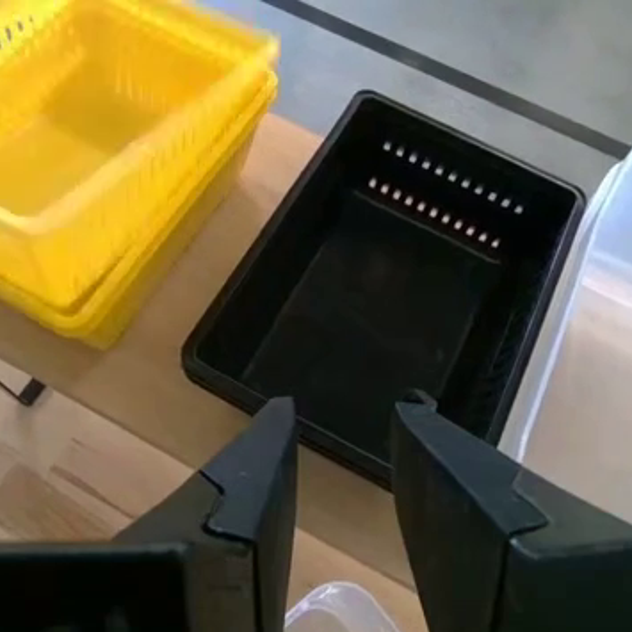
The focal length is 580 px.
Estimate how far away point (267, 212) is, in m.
0.31
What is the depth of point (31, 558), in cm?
3.4
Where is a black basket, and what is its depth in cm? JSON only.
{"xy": [397, 292], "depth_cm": 28.5}
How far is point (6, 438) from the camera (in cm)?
39.3
